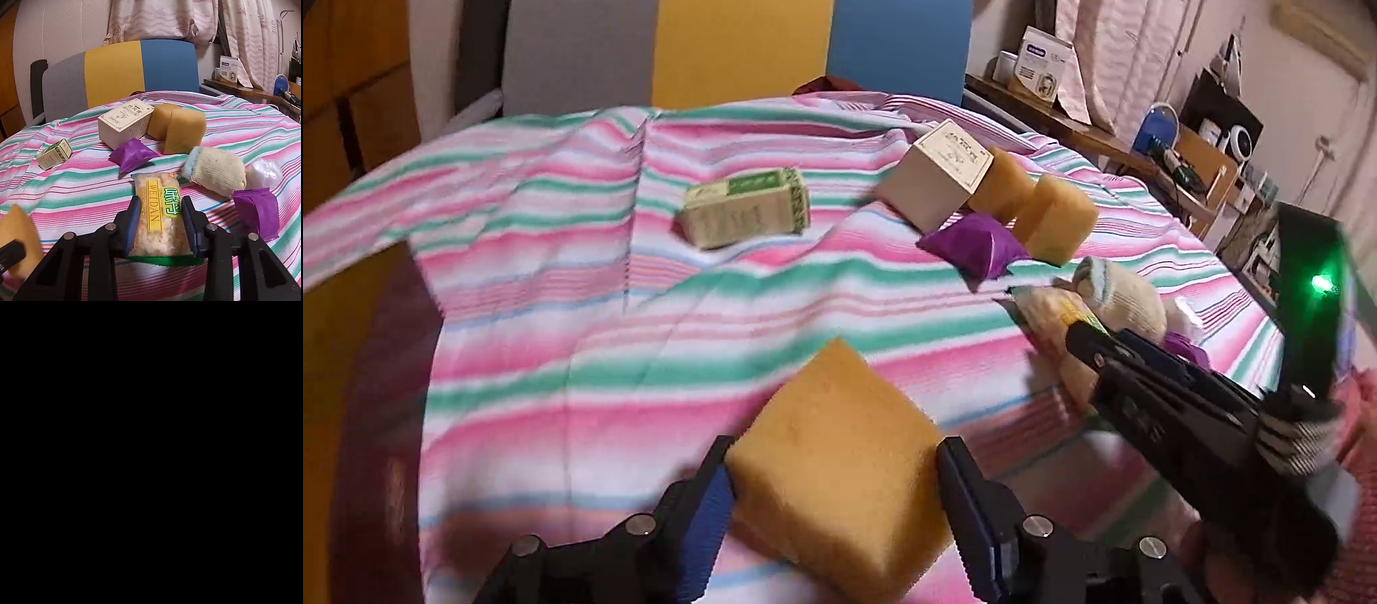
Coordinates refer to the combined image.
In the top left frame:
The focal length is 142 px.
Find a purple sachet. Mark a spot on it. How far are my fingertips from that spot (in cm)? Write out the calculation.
Where the fingertips would meet: at (161, 200), depth ~ 12.9 cm
Purple sachet: at (133, 155), depth ~ 18.4 cm
Ahead = object depth - fingertip depth = 18.4 - 12.9 = 5.5 cm
Right of the fingertips ~ -3.6 cm
Down from the fingertips ~ -4.5 cm
Total distance = sqrt(ahead**2 + right**2 + down**2) = sqrt(5.5**2 + (-3.6)**2 + (-4.5)**2) = 8.0 cm
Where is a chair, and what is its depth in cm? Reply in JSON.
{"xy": [140, 69], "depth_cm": 74.4}
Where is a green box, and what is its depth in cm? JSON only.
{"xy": [55, 155], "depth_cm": 19.4}
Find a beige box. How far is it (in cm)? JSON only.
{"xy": [124, 123], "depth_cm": 20.7}
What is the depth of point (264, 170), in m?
0.127
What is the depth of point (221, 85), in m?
0.898
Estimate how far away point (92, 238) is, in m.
0.068
